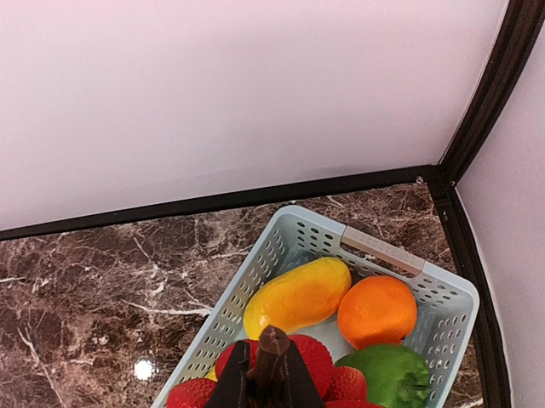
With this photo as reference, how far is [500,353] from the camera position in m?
0.25

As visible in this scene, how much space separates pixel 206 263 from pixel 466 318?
0.29m

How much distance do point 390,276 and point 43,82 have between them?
0.40 meters

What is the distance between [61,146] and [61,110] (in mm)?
61

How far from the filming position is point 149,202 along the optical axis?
16.17 inches

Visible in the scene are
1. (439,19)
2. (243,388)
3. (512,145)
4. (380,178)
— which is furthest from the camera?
(380,178)

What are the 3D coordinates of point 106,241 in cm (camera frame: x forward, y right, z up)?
(38.2, -23.1, -5.5)

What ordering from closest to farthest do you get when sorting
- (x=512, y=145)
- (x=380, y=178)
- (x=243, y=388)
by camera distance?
(x=243, y=388)
(x=512, y=145)
(x=380, y=178)

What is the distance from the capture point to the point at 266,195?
0.40m

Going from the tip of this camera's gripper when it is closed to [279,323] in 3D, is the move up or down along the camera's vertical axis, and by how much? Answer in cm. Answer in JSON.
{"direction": "down", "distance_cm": 5.9}

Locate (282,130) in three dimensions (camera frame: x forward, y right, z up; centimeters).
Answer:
(32.0, 2.0, 8.3)

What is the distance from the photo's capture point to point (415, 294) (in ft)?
0.86

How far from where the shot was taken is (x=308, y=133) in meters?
0.33

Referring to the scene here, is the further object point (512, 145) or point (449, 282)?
point (512, 145)

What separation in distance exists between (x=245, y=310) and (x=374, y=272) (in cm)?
13.5

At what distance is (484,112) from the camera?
26.9 centimetres

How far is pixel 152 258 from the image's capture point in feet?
1.18

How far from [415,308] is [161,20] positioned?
0.33 m

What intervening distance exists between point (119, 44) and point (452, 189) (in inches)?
18.81

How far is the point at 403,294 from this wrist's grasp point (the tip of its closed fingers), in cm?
18.3

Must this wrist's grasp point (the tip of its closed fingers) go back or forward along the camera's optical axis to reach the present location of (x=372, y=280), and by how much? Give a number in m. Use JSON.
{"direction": "forward", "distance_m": 0.155}

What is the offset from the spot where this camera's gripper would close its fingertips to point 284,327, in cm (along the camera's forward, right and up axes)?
(16.5, 1.9, -6.5)

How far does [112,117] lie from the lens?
0.28 metres

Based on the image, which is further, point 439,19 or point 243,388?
point 439,19

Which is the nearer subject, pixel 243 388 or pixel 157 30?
pixel 243 388

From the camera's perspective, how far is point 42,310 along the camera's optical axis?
1.106ft

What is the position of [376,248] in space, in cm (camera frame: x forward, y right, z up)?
(24.1, 9.8, -3.9)
